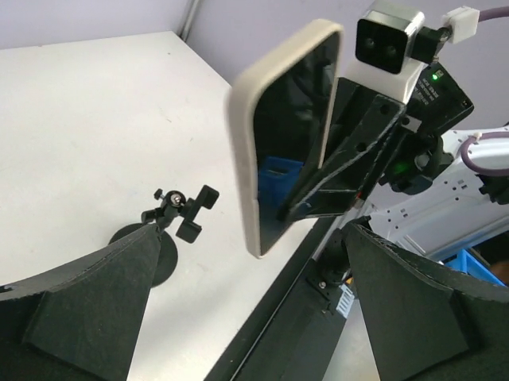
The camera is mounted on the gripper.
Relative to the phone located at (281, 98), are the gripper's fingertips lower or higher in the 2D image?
lower
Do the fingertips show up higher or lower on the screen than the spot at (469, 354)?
higher
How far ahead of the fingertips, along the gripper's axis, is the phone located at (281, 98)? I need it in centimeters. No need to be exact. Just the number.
3
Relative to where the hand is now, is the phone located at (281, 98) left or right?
right
